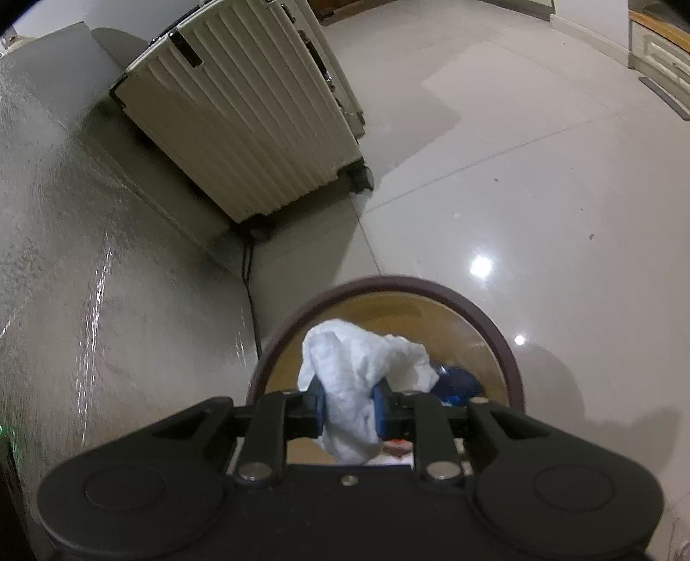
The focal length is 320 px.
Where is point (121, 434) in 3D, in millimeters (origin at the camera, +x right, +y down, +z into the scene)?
(-251, 146, 260)

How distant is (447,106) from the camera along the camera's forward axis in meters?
0.77

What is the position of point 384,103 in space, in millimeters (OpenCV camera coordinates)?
(103, -629, 885)

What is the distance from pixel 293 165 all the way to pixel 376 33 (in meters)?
1.33

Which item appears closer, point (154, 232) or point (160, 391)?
point (160, 391)

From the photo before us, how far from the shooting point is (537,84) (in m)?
0.69

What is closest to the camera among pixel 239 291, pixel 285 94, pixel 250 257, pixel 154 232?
pixel 154 232

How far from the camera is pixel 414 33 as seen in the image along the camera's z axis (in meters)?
1.12

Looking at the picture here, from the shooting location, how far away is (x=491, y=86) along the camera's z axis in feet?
2.45

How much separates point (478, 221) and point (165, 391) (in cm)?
60.3

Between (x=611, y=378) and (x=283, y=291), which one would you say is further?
(x=283, y=291)

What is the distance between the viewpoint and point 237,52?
39.8cm

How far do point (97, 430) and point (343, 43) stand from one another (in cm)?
191.9

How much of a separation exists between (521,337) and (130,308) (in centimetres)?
57.7

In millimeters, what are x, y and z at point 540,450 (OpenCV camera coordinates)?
(42, 33, 56)

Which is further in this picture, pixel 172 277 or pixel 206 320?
pixel 206 320

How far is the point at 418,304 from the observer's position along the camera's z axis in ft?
0.98

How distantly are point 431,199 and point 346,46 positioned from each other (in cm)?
129.5

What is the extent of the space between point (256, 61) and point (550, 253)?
2.031 ft

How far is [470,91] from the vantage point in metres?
0.77

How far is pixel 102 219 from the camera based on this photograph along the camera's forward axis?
0.34 meters

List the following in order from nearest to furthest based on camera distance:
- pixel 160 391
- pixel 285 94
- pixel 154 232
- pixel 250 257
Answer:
pixel 160 391, pixel 154 232, pixel 285 94, pixel 250 257

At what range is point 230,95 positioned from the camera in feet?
1.52
